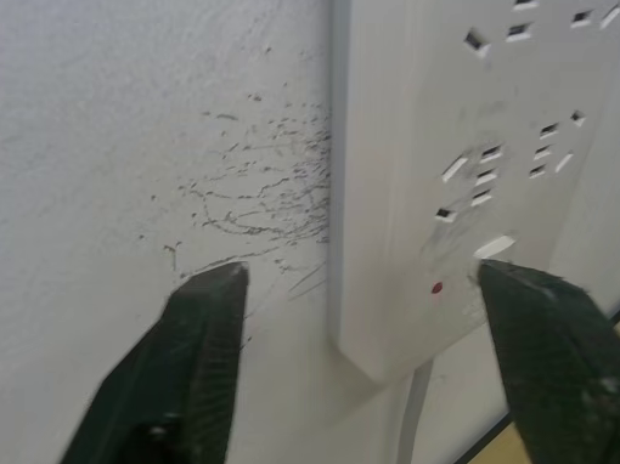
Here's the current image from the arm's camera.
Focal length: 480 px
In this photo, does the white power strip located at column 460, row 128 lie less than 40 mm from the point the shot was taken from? No
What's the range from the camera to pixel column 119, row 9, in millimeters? 86 mm
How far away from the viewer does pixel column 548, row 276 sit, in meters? 0.086 m
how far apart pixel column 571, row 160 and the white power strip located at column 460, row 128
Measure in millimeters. 59 mm
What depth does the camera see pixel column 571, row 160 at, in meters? 0.144 m
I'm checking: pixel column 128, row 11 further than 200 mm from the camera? No
